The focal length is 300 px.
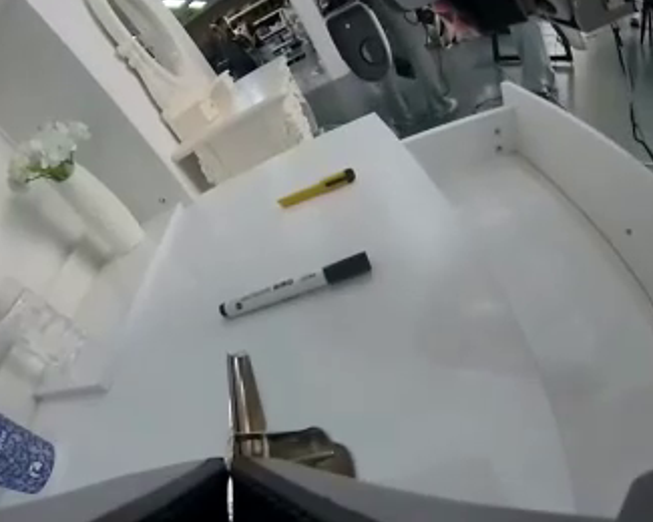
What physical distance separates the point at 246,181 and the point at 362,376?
0.417 metres

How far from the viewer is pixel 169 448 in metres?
0.193

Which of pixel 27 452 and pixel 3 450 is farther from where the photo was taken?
pixel 27 452

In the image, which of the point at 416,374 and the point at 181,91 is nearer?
the point at 416,374

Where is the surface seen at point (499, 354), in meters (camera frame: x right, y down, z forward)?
(0.110, 0.053, 0.184)

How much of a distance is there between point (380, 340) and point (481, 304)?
0.074 meters

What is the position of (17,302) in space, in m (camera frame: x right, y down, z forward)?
(-0.372, 0.038, 0.242)

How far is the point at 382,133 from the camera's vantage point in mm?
450

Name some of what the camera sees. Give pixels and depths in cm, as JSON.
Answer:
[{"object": "black marker", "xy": [296, 284], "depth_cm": 26.8}, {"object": "yellow pen", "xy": [316, 189], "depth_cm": 38.5}]

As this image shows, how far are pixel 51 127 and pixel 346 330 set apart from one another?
49.3 centimetres

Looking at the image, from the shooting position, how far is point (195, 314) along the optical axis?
1.007 ft

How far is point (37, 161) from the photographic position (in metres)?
0.298

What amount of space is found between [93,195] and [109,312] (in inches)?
8.51

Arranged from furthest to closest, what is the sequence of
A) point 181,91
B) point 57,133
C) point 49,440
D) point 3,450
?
point 181,91, point 57,133, point 49,440, point 3,450

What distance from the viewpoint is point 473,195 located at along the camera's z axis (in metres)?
0.492

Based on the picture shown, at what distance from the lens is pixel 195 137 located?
3.367 ft

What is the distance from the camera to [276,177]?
47.7 centimetres

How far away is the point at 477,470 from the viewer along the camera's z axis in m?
0.141
